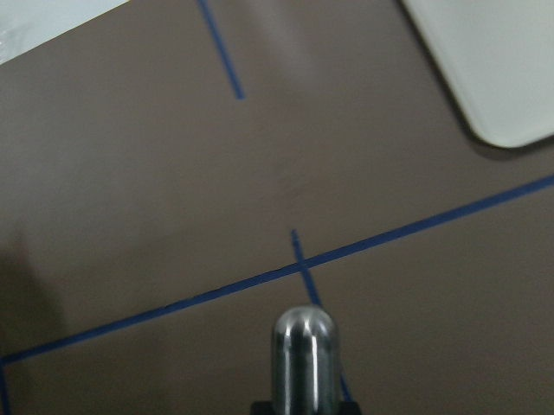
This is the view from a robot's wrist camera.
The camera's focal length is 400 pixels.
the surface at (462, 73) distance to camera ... 42.1 cm.
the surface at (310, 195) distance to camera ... 43.7 cm.
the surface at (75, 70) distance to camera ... 52.8 cm.
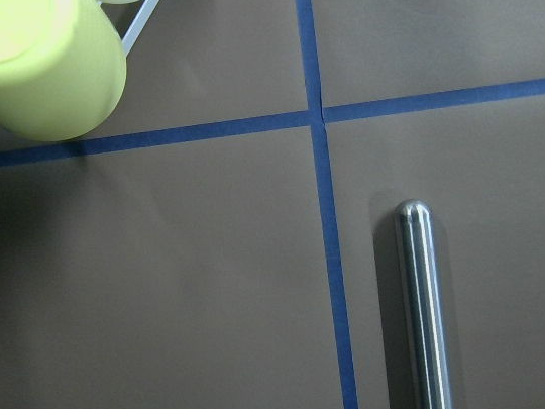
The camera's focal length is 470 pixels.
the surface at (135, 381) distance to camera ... 31.9 cm.
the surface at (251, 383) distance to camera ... 31.6 cm.
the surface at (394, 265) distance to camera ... 30.7 cm.
